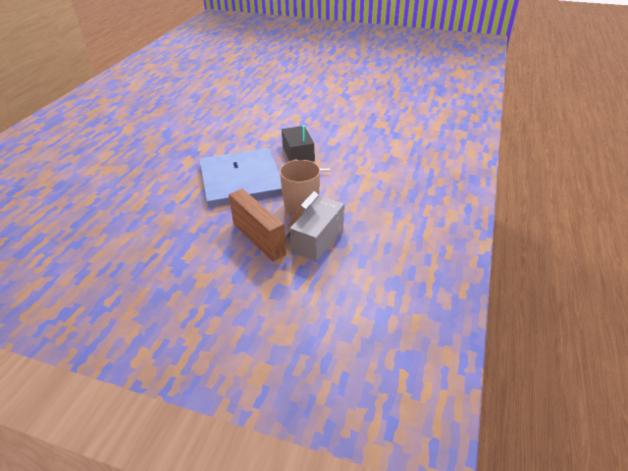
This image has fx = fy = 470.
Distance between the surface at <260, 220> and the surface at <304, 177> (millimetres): 171 mm
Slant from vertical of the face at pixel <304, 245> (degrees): 0 degrees
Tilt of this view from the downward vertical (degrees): 49 degrees
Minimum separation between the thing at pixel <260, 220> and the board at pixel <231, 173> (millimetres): 52 mm
